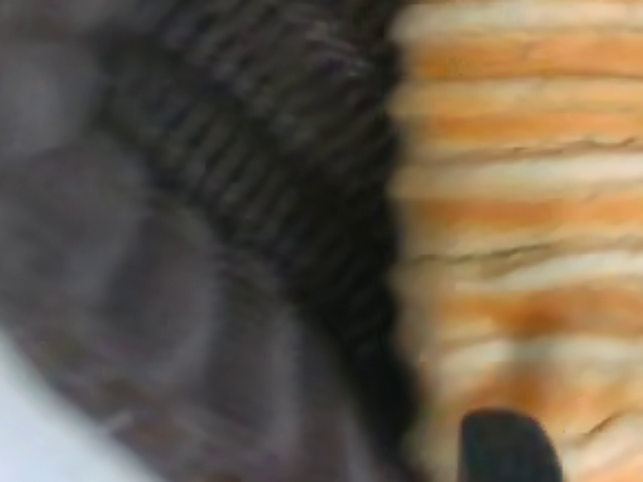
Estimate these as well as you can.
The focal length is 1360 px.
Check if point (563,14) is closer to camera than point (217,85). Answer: Yes.
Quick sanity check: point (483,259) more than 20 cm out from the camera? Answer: Yes.
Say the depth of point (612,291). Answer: 27.2 cm.
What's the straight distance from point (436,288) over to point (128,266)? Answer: 6.2 cm.
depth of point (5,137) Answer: 25.2 cm.
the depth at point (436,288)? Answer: 27.5 cm.
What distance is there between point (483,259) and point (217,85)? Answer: 8.4 cm.
